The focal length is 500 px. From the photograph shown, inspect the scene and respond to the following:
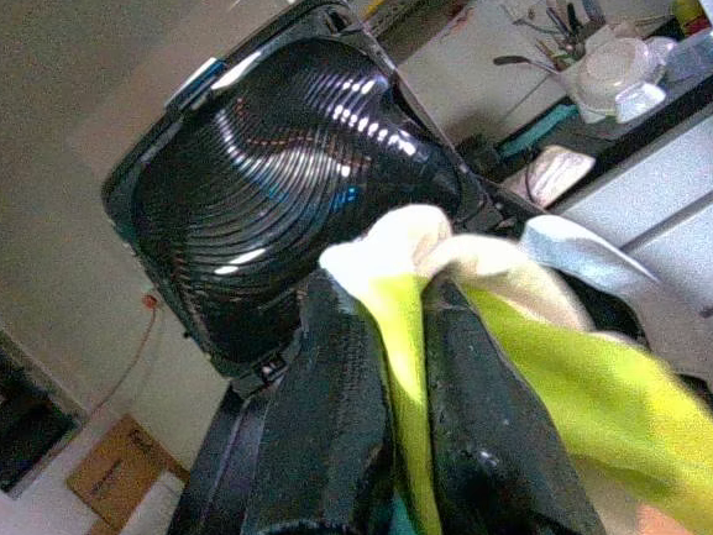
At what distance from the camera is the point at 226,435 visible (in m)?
0.745

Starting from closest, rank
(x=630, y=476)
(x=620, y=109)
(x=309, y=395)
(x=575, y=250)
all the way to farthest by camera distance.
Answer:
(x=309, y=395) < (x=630, y=476) < (x=575, y=250) < (x=620, y=109)

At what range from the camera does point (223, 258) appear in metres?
0.721

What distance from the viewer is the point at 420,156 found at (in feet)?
2.154

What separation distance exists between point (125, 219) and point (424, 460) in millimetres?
807

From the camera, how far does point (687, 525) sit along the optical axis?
8.5 centimetres

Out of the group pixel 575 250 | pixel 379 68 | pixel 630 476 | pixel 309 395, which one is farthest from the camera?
pixel 379 68

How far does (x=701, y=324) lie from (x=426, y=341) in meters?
0.381

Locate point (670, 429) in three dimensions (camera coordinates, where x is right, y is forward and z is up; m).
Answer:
(0.056, 0.091, -0.029)

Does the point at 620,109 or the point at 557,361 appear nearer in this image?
the point at 557,361

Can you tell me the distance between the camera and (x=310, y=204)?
68.2cm

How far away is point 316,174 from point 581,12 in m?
1.092

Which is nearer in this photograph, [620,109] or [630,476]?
[630,476]

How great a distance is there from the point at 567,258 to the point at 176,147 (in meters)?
0.560

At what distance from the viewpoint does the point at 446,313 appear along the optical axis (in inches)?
3.09

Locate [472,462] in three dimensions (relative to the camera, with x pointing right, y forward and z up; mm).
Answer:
(13, 57, -22)

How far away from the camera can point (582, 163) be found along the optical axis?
106.5 centimetres

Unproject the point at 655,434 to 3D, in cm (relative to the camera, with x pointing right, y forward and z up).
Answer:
(5.3, 9.1, -3.0)

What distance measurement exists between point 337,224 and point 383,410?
62.8 centimetres

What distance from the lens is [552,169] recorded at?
1122mm

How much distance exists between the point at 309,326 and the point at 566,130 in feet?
4.534

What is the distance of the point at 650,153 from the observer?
39.81 inches
